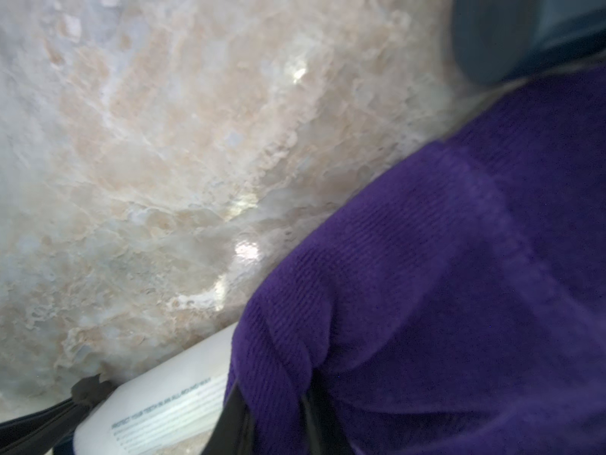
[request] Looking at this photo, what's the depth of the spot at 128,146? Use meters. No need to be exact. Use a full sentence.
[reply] The spot at 128,146 has a depth from the camera of 0.09m.
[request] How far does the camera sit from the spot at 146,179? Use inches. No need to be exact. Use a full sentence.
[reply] From the viewpoint of this photo, the spot at 146,179 is 4in away.
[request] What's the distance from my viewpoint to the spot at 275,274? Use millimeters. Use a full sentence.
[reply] The camera sees the spot at 275,274 at a depth of 86mm.
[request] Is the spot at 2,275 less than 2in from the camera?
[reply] nope
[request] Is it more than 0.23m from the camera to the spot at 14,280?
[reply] nope
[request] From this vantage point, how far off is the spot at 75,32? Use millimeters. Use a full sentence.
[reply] In camera coordinates, the spot at 75,32 has a depth of 78mm.
